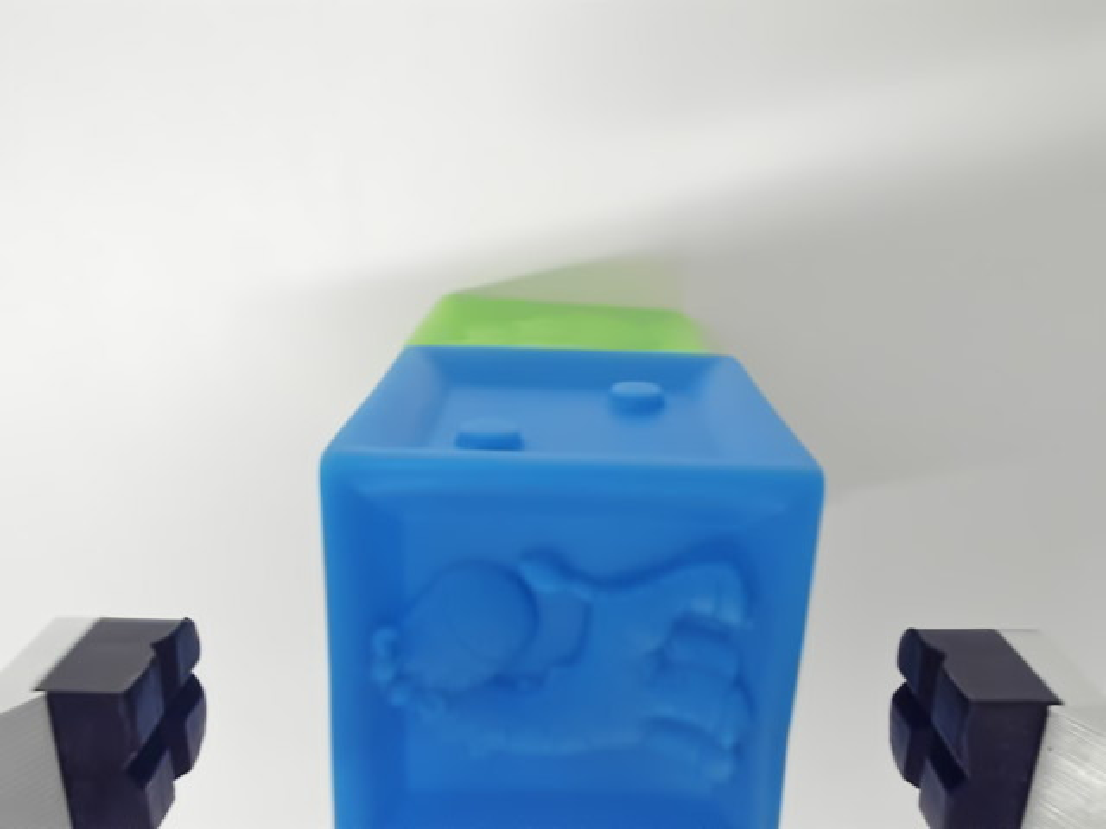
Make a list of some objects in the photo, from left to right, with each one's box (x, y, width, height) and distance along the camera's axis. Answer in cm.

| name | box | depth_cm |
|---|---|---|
| blue toy block | [321, 347, 502, 482] | 9.8 |
| green toy block | [408, 294, 302, 58] | 17.6 |

